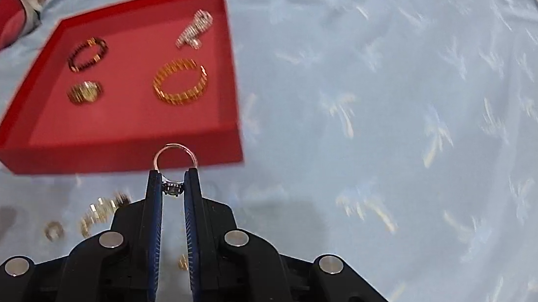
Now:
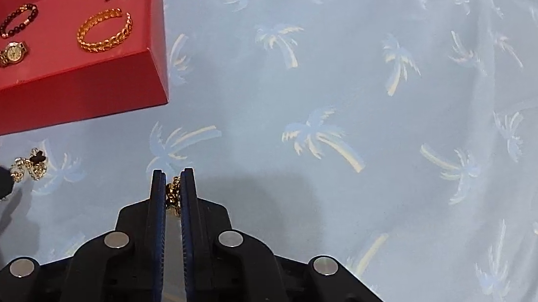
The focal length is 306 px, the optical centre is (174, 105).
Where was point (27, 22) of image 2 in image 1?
[98, 58]
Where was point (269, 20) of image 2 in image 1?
[330, 86]
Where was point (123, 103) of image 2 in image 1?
[205, 160]
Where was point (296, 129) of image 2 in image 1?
[348, 195]
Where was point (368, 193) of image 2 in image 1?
[398, 249]
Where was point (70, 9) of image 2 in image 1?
[142, 51]
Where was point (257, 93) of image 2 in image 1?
[318, 159]
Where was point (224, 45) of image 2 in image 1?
[291, 109]
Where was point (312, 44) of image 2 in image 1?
[366, 113]
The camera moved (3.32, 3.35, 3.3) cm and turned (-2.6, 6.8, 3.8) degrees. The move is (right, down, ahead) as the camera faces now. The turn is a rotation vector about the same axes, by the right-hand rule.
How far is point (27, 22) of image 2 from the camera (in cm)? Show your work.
Match in image 1: (98, 58)
Lens distortion: too large to triangulate
Depth ≈ 34.5 cm
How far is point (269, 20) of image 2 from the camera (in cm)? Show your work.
Match in image 1: (330, 86)
Lens distortion: too large to triangulate
Depth ≈ 24.6 cm
